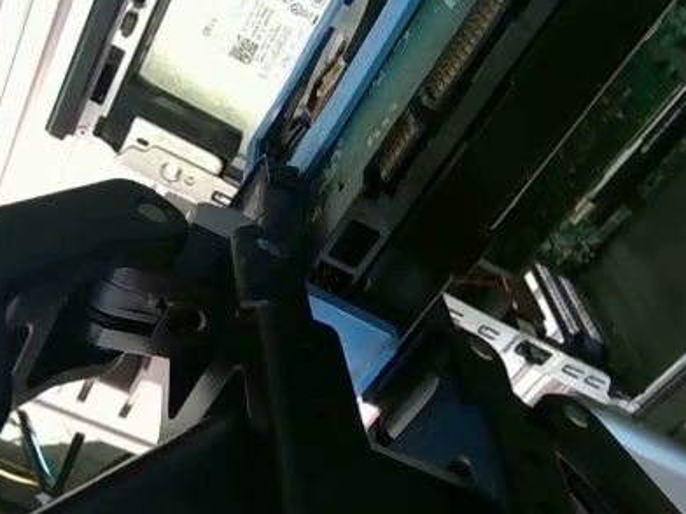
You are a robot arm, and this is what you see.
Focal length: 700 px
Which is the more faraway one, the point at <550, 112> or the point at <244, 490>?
the point at <550, 112>
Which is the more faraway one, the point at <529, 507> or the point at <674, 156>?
the point at <674, 156>
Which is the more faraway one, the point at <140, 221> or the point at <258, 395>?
the point at <140, 221>
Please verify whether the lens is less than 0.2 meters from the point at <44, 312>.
yes
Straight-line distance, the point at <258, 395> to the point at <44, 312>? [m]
approximately 0.032 meters
